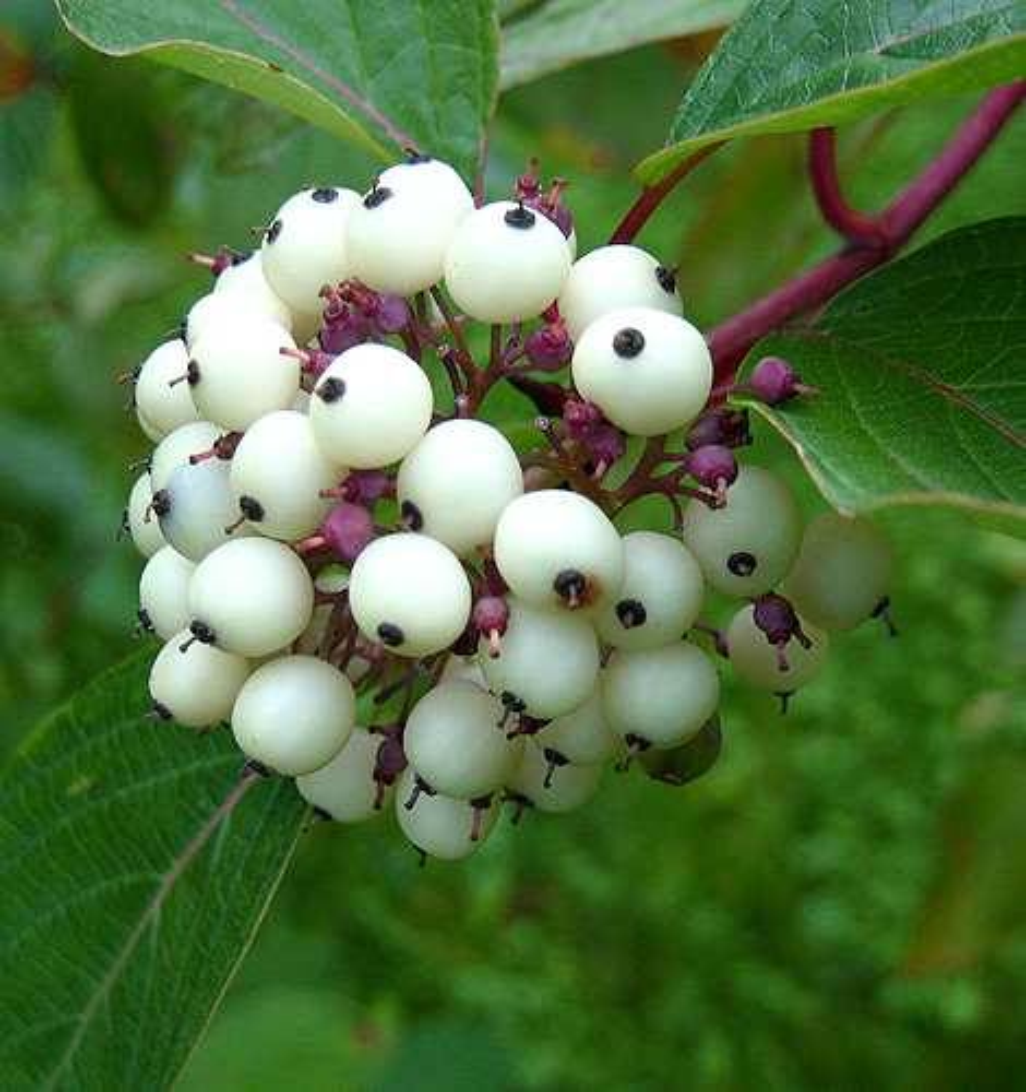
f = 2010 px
Input: Checking: how far is the round white fruit @ x=295, y=715 from my camera right now in centimeters? Tell me briefly.
Output: Somewhere near 12.2 cm.
Input: Give me the range from the camera to the purple berry @ x=343, y=533. Give it in centimeters. Tell me briefly.
Output: 11.7 cm.
Input: Do you think the berry cluster @ x=459, y=529 or pixel x=446, y=66 is closer to the camera? Tell me briefly.
Output: The berry cluster @ x=459, y=529 is closer to the camera.
